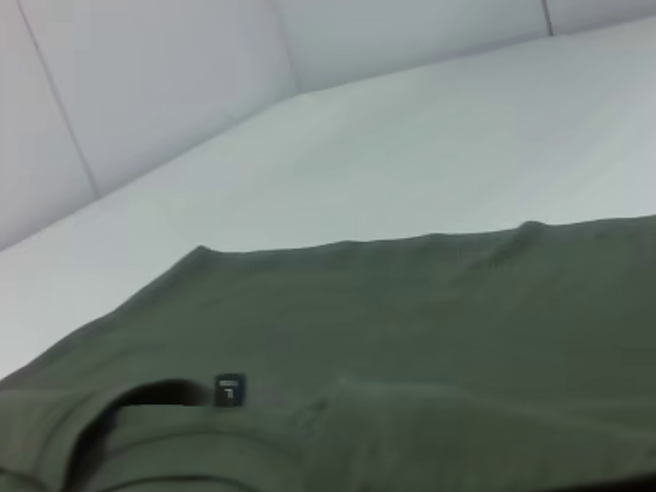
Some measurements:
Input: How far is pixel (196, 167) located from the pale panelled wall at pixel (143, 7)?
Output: ~22.7 cm
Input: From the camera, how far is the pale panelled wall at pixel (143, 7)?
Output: ~125.8 cm
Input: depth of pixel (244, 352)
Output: ~56.0 cm
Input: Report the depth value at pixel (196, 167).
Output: ~116.4 cm
